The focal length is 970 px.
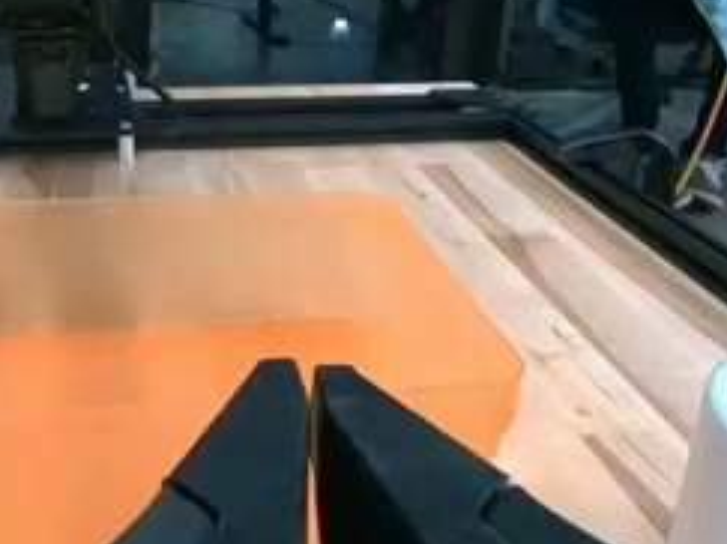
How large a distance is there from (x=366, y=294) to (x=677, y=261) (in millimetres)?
211

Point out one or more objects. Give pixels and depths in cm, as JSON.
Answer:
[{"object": "basket", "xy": [124, 366], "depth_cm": 44.8}]

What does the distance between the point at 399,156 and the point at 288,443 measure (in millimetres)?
689

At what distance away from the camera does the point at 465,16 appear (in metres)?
2.908

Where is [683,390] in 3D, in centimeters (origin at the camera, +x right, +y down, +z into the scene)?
(14.6, 5.4, 47.5)

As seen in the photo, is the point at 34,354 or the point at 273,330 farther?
the point at 273,330

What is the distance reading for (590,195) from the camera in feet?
2.309

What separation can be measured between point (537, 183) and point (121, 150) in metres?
0.308

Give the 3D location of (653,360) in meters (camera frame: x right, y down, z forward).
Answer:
(0.139, 0.043, 0.500)

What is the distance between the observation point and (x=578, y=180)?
71.5 cm

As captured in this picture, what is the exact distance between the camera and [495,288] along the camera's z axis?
1.842 ft

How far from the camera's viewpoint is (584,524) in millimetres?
382

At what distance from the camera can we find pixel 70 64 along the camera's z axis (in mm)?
697

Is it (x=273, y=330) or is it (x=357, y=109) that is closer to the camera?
(x=273, y=330)

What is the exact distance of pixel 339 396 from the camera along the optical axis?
0.094 meters

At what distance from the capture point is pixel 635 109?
126.46 inches

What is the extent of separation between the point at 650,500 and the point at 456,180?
1.181 ft

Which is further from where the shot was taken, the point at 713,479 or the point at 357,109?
the point at 357,109
